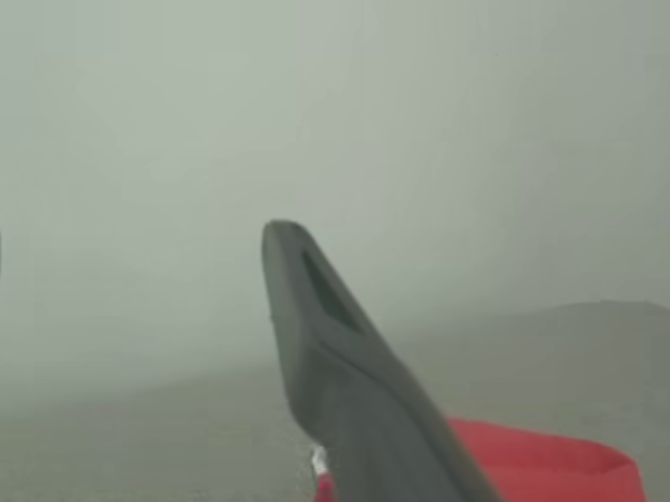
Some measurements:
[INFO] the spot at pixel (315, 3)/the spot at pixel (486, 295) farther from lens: The spot at pixel (486, 295)
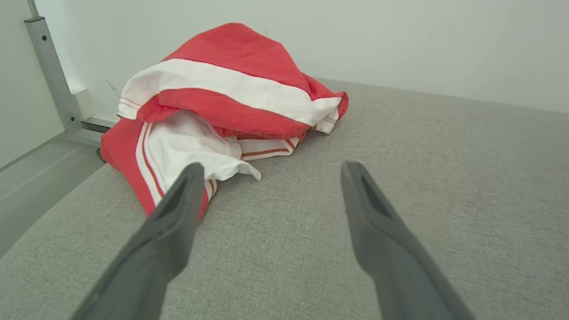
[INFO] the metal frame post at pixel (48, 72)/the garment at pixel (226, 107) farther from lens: The metal frame post
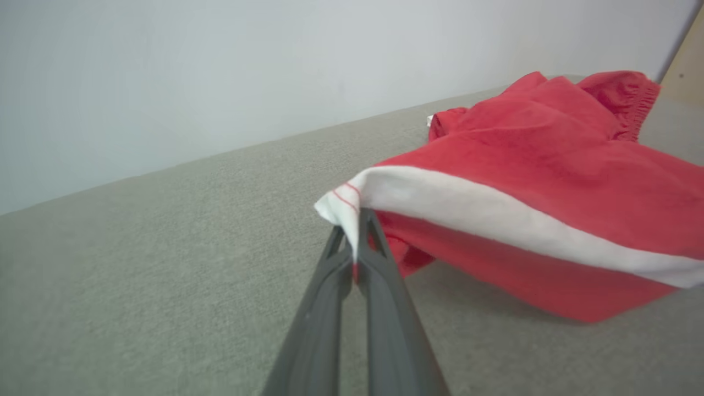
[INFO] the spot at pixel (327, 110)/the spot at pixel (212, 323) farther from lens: The spot at pixel (327, 110)
